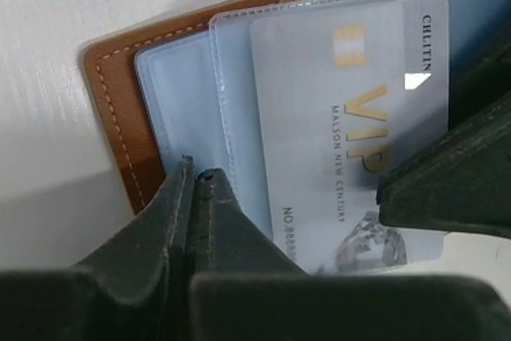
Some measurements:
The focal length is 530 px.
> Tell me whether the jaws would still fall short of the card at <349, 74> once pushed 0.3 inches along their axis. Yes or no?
Yes
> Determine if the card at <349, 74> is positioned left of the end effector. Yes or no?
No
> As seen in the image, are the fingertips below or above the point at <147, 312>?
Above
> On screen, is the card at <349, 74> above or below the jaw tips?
Above
